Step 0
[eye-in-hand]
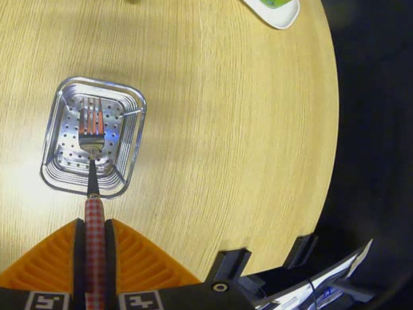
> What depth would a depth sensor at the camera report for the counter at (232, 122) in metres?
0.347
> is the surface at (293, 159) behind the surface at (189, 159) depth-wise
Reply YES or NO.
YES
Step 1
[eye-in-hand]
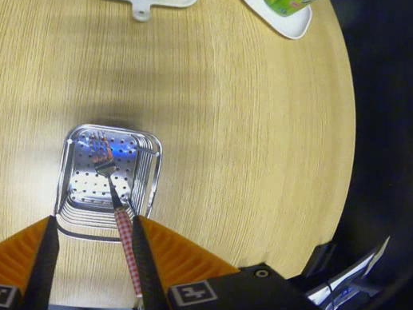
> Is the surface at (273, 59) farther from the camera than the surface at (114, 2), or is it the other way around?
surface at (273, 59)
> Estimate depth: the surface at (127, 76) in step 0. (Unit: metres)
0.280
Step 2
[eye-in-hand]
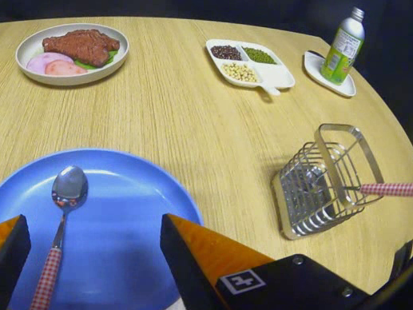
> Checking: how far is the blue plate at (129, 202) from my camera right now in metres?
0.245
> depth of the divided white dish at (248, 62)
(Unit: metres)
0.448
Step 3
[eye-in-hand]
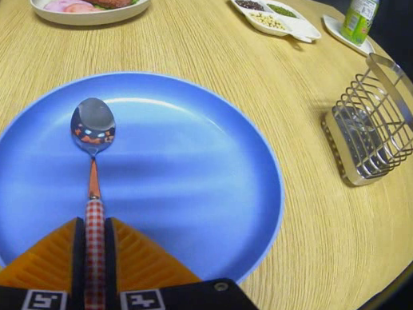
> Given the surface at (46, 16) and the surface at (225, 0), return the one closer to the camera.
surface at (46, 16)
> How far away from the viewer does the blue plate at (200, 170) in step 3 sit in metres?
0.199
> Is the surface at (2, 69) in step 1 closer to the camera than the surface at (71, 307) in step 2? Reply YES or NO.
NO
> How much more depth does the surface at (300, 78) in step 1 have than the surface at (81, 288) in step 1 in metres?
0.105
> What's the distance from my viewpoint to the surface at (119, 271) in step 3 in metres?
0.094
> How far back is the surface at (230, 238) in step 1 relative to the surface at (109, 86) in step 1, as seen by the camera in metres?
0.071
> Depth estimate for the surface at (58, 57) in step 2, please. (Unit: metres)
0.342
